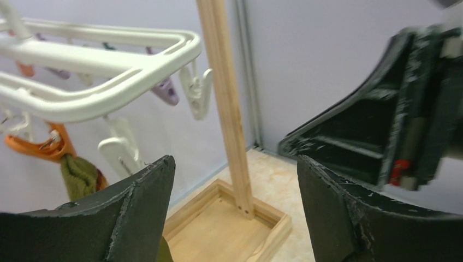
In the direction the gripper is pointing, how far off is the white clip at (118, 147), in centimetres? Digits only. 1.3
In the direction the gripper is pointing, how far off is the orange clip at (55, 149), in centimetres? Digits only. 2.2
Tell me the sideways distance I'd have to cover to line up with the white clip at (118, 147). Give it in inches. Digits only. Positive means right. -3.1
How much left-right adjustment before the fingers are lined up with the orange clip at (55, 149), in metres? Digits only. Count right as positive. -0.137
